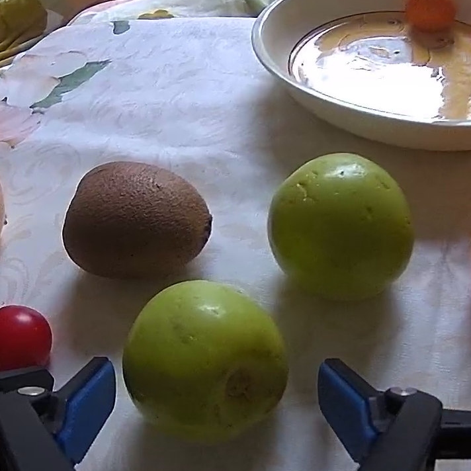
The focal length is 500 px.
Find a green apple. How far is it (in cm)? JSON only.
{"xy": [205, 360], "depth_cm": 11.7}
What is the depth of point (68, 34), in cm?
40.7
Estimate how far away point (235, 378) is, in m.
0.119
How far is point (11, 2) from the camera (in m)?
0.862
